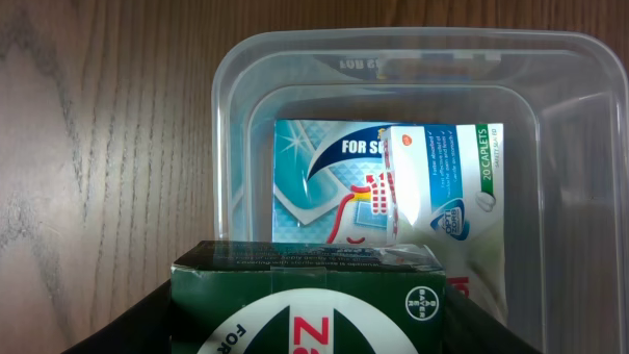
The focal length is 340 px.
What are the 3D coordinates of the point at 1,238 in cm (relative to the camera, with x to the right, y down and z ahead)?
(-18.3, 3.6, 19.3)

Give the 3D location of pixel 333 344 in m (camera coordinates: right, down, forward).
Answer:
(0.004, 0.036, 0.073)

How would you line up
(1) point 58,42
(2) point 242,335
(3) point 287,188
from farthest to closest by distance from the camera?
(1) point 58,42, (3) point 287,188, (2) point 242,335

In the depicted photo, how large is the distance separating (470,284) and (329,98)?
0.392 ft

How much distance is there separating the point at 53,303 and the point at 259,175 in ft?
0.48

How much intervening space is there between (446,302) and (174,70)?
188mm

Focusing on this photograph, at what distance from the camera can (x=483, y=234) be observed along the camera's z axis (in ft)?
0.48

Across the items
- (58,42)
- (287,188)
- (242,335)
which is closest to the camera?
(242,335)

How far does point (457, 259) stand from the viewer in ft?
0.48

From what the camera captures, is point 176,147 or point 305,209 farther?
point 176,147

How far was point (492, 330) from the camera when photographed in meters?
0.06

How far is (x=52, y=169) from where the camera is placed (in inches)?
7.63

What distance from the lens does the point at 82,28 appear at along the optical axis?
0.635 ft

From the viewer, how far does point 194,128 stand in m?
0.20

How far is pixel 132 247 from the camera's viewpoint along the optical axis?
196 millimetres

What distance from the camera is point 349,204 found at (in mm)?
174

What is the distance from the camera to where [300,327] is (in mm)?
72

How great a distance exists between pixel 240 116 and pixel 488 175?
0.13 meters

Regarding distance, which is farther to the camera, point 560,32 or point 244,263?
point 560,32

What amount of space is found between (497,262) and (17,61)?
0.910 ft

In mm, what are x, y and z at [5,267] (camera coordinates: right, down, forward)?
(-181, 53, 193)

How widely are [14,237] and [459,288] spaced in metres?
0.24

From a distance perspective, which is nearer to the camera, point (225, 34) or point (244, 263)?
point (244, 263)
